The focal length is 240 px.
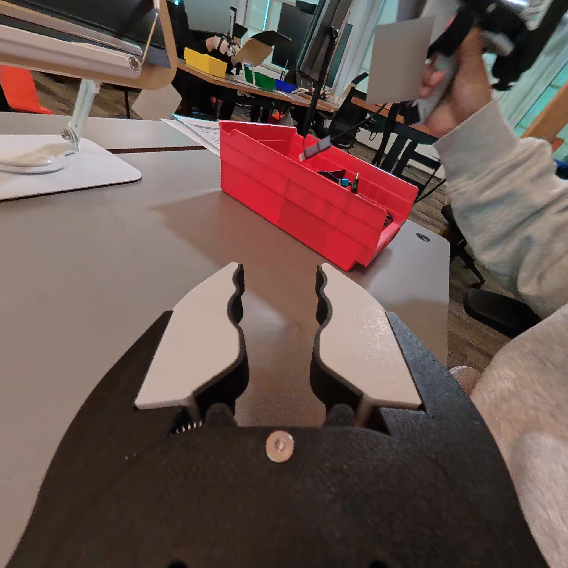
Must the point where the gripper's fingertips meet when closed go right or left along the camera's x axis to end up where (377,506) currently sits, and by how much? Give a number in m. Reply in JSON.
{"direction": "right", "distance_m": 0.018}

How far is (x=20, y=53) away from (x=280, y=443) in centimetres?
35.1

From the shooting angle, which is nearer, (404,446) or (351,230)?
(404,446)

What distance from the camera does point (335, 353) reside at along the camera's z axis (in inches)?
2.96

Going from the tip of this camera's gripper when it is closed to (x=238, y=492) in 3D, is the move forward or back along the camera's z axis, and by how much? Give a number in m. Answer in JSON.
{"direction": "back", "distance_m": 0.100}

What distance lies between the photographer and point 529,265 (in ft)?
1.09

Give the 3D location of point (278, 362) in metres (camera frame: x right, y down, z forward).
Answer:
(-0.005, 0.069, 0.208)

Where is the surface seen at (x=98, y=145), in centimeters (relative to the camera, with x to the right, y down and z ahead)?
(-31.0, -23.1, 39.7)

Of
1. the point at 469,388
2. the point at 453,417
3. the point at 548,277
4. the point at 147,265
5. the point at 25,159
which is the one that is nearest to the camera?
the point at 453,417

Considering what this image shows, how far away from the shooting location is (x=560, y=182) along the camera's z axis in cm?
31.1

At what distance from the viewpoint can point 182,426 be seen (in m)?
0.06

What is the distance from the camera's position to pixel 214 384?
66 mm

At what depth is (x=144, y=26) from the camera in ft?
0.89

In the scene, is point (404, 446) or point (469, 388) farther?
point (469, 388)

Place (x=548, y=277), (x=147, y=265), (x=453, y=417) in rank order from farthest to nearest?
(x=548, y=277), (x=147, y=265), (x=453, y=417)

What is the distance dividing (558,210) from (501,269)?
9.7 centimetres

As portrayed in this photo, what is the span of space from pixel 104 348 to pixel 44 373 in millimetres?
33

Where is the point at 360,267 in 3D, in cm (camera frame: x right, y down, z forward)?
(11.9, -2.5, 36.9)

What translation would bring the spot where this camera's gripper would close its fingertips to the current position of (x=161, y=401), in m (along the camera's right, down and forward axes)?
(-0.031, 0.040, -0.082)

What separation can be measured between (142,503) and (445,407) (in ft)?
0.23

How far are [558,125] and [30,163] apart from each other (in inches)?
121.49

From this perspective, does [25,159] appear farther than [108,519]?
Yes

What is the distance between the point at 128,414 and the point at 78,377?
140 millimetres

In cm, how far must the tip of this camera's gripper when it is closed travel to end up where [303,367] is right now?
11.0

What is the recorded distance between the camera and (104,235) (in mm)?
259

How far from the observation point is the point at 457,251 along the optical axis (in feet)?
7.17

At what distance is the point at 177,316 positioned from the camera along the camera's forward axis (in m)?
0.09
